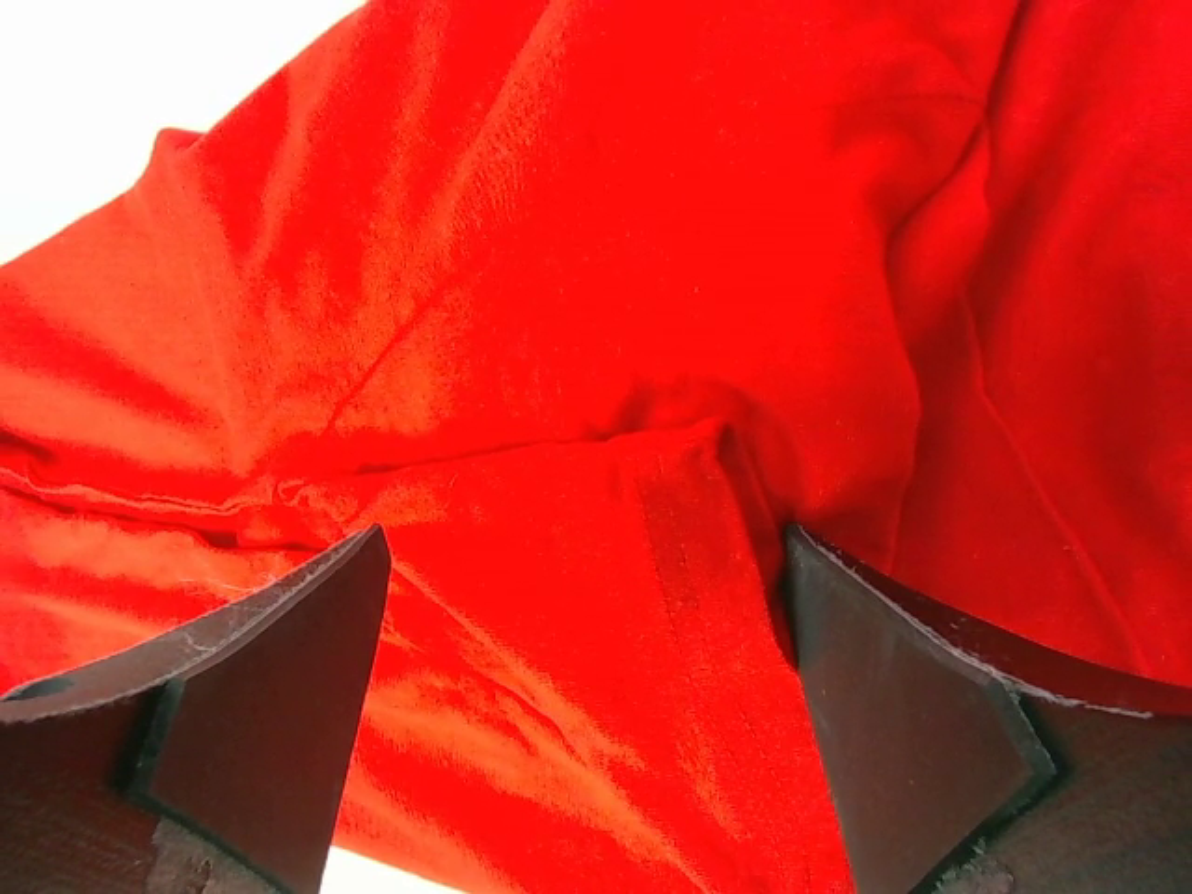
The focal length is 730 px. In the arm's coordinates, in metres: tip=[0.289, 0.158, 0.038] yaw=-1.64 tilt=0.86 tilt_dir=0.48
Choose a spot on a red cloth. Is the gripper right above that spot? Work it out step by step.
Red cloth: pixel (578, 293)
Spot straight below the gripper: (612, 535)
Offset right in the picture ≈ -0.010 m
Offset up in the picture ≈ 0.052 m
Picture right, in the arm's axes = (cos(yaw), sin(yaw)) = (cos(-1.64), sin(-1.64)) = (-0.069, -0.998)
Picture up, in the arm's axes = (-sin(yaw), cos(yaw)) = (0.998, -0.069)
Move = offset right × picture right + offset up × picture up = -0.010 × (-0.069, -0.998) + 0.052 × (0.998, -0.069) = (0.053, 0.006) m
Target = tip + move = (0.289, 0.158) + (0.053, 0.006) = (0.342, 0.164) m
Length of the move = √(0.053² + 0.006²) = 0.053 m
Lined up (within 0.02 m)? 0.053 ≥ 0.02, so no
